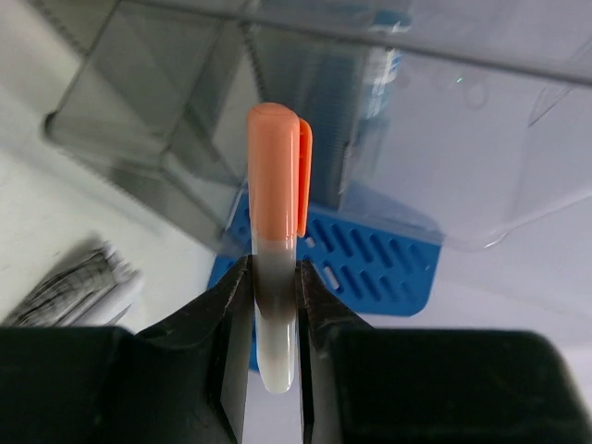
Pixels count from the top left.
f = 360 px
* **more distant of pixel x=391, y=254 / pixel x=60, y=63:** pixel x=391, y=254
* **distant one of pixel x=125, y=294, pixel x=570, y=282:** pixel x=570, y=282
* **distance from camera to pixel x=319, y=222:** 20.7 inches
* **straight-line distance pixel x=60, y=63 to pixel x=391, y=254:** 17.1 inches
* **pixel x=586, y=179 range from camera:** 17.5 inches
